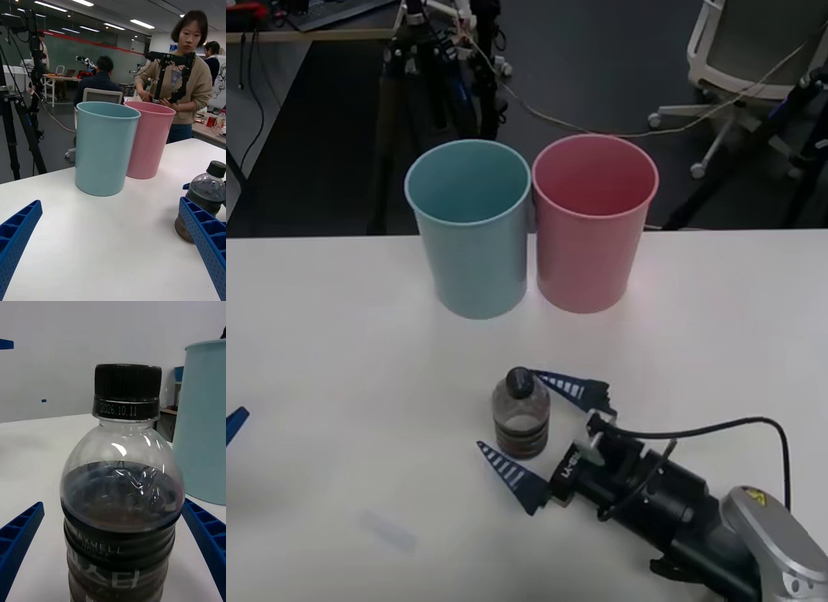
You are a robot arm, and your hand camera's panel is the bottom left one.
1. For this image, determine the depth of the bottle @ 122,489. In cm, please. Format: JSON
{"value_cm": 7.9}
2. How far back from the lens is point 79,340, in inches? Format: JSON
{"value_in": 47.9}
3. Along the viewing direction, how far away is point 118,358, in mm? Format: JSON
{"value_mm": 1425}
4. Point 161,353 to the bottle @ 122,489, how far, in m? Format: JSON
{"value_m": 1.869}
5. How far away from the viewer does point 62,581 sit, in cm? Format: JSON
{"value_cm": 16.9}
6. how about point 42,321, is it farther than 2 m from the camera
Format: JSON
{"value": false}
